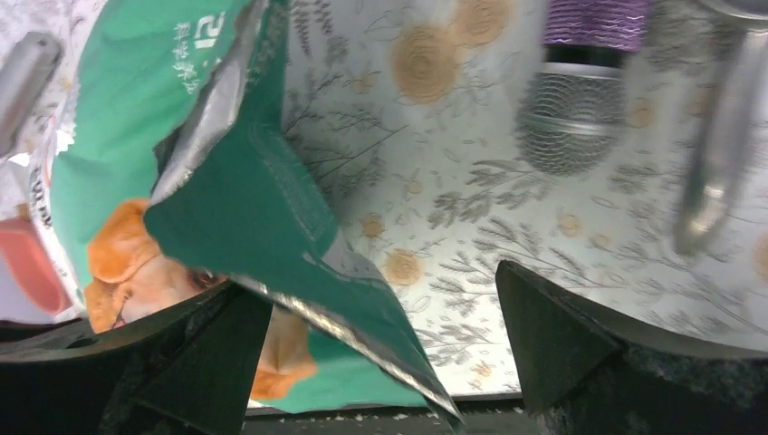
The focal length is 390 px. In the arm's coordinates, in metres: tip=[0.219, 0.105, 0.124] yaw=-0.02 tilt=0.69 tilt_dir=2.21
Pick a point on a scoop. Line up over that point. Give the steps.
Scoop: pixel (721, 154)
Going straight down, the gripper lands at: (475, 192)
Error right in the image ≈ 0.120 m
Error up in the image ≈ 0.032 m
Image right, in the arm's axes = (cos(yaw), sin(yaw)) = (cos(-0.02), sin(-0.02)) = (1.000, -0.020)
Image up, in the arm's axes = (-sin(yaw), cos(yaw)) = (0.020, 1.000)
Move = error right × image right + error up × image up = 0.120 × (1.000, -0.020) + 0.032 × (0.020, 1.000) = (0.121, 0.030) m
Goal = tip + move = (0.219, 0.105) + (0.121, 0.030) = (0.340, 0.135) m
Length of the move = √(0.121² + 0.030²) = 0.125 m
Already lined up (within 0.02 m)? 0.125 ≥ 0.02, so no
